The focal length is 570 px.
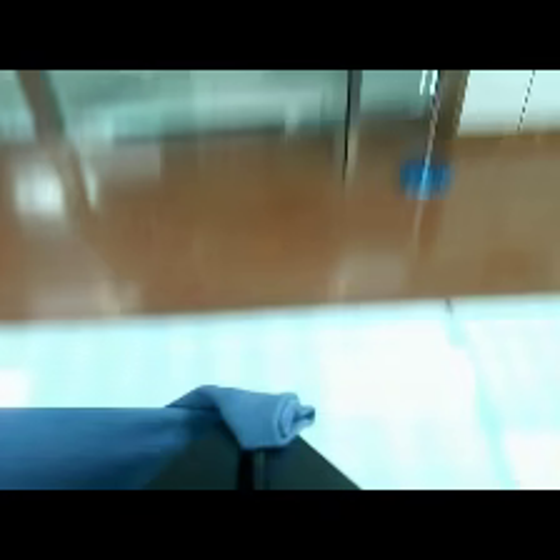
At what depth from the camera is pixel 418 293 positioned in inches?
37.23

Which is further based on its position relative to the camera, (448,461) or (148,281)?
(148,281)

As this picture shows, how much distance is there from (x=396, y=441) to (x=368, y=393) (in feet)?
0.272

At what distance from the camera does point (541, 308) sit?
90.6cm

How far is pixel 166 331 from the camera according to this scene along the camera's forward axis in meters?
0.930

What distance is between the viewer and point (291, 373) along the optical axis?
0.857 meters

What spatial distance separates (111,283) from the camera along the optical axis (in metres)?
1.012

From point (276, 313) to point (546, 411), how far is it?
41.2cm

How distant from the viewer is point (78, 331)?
3.077 ft

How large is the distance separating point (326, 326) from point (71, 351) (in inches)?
16.03

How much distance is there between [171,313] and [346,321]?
0.942ft

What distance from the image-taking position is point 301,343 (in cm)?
89.3

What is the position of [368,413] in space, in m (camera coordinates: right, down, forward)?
(0.175, 0.143, 0.800)

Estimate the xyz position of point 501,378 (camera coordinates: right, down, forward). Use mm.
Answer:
(369, 97, 820)

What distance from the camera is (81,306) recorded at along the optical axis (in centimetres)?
97.6

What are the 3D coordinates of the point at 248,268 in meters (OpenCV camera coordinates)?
(0.010, -0.075, 1.019)

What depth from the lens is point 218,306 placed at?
37.75 inches

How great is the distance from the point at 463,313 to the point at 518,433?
0.219 metres
